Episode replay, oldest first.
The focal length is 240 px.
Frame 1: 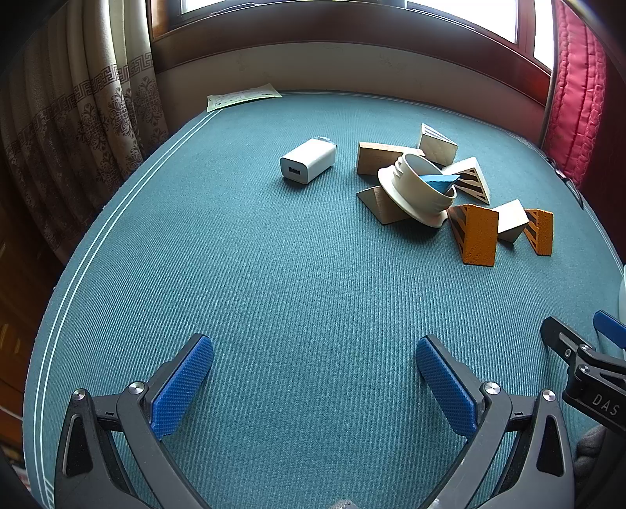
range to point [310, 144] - 7.6 inches.
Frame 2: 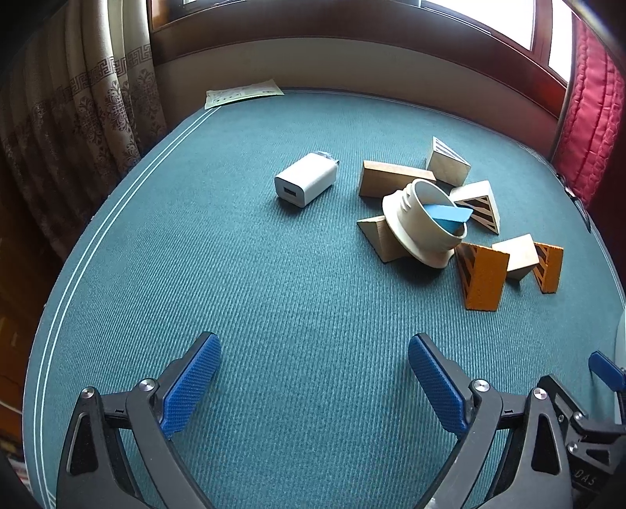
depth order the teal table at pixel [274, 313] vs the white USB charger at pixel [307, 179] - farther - The white USB charger.
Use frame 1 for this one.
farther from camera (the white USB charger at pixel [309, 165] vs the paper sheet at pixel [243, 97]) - The paper sheet.
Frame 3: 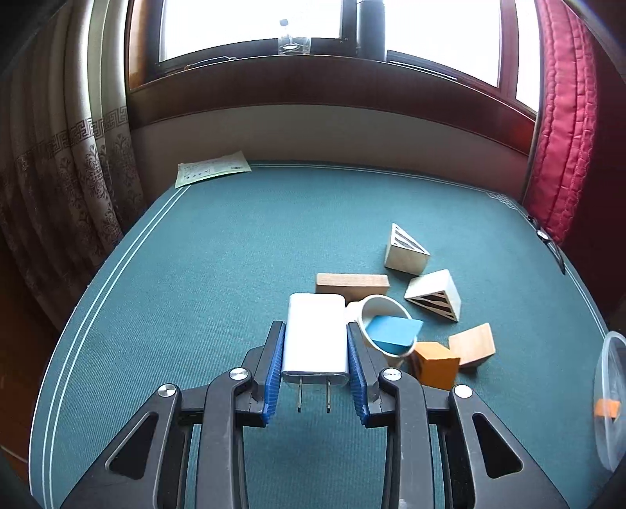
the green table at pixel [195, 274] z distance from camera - 8.8 inches.
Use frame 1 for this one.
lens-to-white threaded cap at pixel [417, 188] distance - 5.6 inches.
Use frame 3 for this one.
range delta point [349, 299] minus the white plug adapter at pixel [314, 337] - 3.6 inches.
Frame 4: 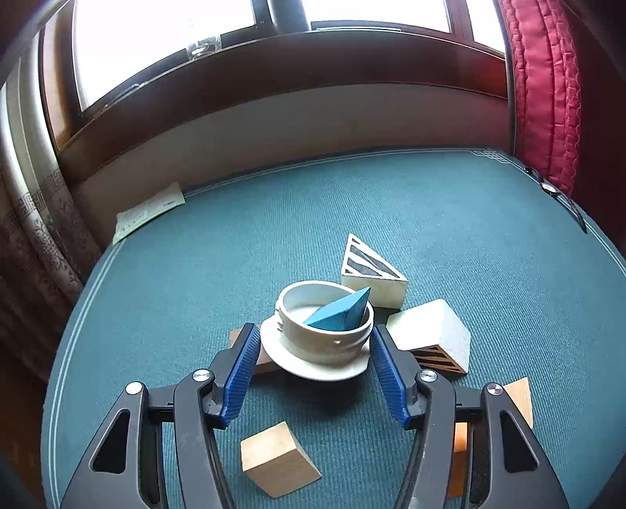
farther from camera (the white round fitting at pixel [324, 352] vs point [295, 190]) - Point [295, 190].
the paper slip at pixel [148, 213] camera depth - 12.8 inches.
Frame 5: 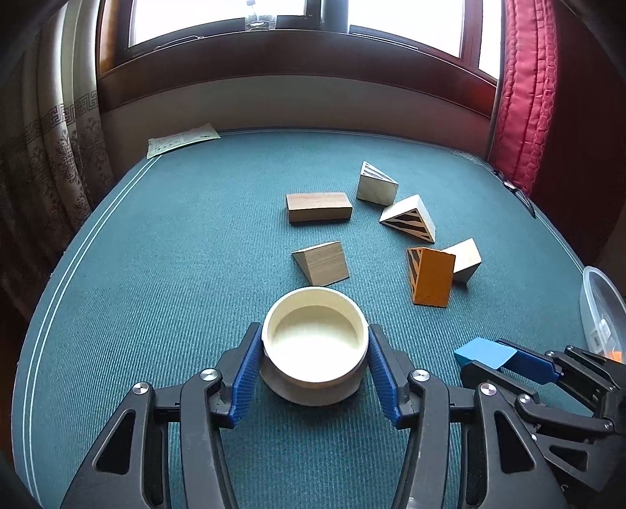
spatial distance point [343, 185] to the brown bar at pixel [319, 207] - 3.2 inches.
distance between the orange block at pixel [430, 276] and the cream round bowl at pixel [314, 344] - 3.9 inches.
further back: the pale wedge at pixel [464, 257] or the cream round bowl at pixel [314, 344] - The pale wedge.
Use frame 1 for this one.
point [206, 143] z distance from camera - 10.2 inches.
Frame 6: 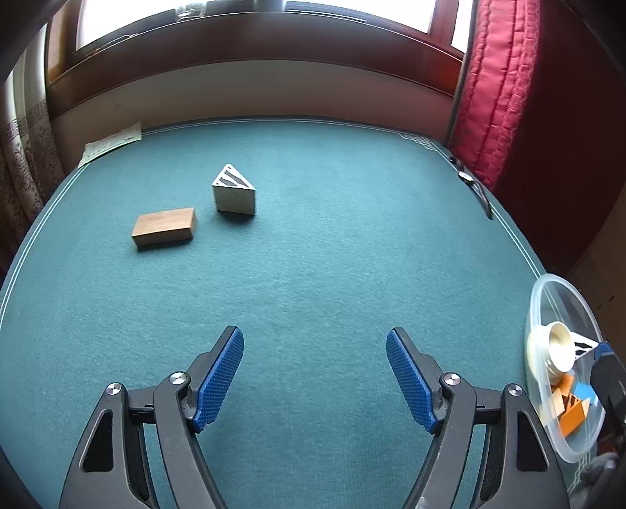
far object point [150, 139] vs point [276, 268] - Point [150, 139].
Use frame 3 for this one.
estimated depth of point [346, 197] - 13.9 inches.
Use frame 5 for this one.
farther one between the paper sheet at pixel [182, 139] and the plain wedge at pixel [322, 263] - The paper sheet.
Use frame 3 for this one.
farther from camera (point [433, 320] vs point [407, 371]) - Point [433, 320].
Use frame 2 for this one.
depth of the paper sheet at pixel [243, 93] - 14.0 inches.
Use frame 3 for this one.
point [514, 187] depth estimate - 18.5 inches.
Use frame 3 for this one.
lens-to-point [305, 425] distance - 5.2 inches.
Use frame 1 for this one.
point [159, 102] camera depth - 16.9 inches.
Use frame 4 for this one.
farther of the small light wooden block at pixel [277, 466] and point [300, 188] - Point [300, 188].
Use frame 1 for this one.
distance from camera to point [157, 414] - 2.2 inches.
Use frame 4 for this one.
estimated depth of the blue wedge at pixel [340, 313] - 4.5 inches.
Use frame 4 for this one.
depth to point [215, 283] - 7.8 inches.
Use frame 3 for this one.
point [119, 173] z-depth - 17.1 inches.
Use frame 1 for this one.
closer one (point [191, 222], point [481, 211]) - Point [481, 211].
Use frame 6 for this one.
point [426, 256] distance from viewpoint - 8.4 inches.
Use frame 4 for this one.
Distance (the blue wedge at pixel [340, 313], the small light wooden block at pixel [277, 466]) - 3.3 inches.
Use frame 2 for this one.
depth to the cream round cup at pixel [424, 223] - 5.1 inches.
